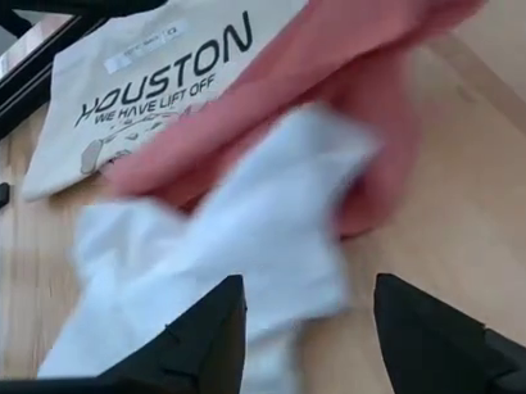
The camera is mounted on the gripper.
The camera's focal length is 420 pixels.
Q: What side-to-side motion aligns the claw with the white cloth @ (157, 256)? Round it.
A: Close to 3 in to the left.
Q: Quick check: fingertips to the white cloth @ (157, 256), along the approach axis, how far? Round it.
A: About 4 in.
